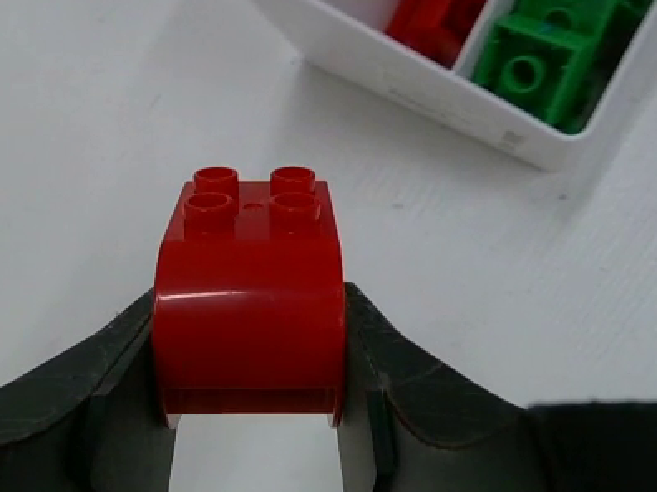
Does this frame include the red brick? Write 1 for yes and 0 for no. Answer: 1
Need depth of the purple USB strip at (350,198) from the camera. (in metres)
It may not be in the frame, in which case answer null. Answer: null
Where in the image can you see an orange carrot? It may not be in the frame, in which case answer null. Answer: null
